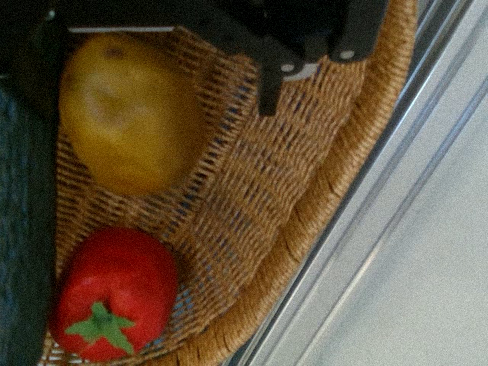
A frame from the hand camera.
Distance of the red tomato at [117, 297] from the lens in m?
About 0.258 m.
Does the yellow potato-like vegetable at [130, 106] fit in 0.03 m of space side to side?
Nope.
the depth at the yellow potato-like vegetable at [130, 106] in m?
Roughly 0.207 m from the viewpoint.
